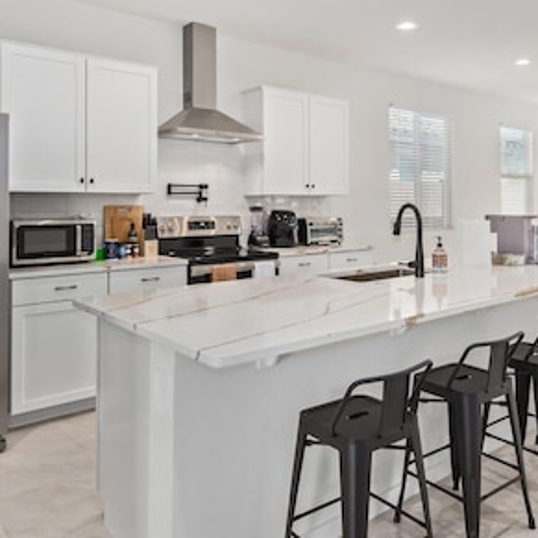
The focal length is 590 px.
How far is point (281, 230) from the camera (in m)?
5.184
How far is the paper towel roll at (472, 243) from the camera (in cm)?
332.8
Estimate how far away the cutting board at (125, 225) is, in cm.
427.3
